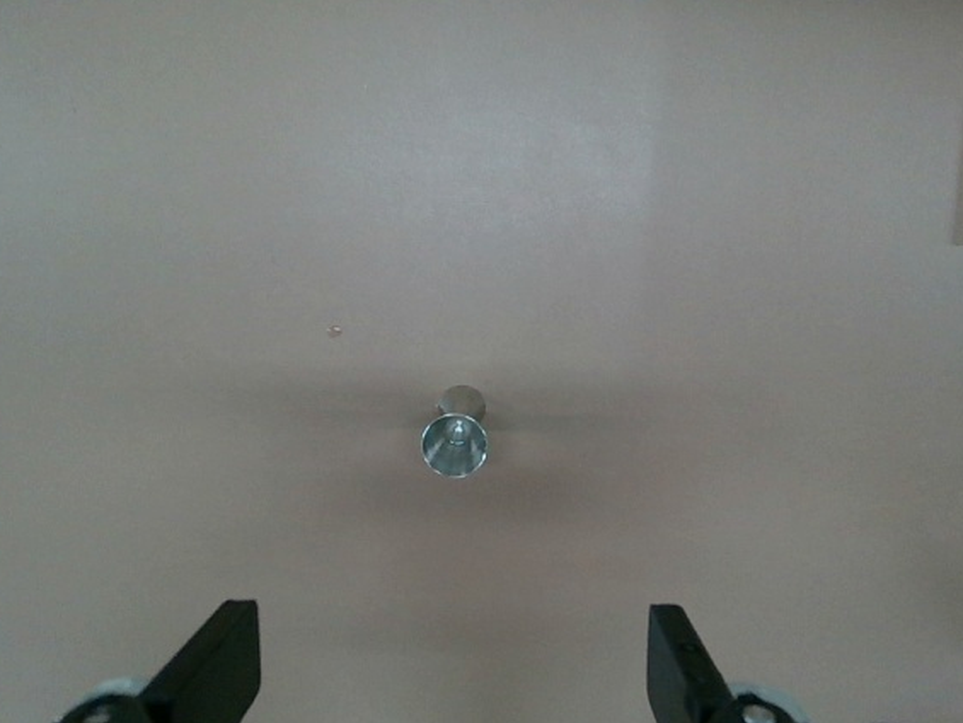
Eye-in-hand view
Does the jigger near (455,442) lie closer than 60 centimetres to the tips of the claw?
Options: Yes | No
Yes
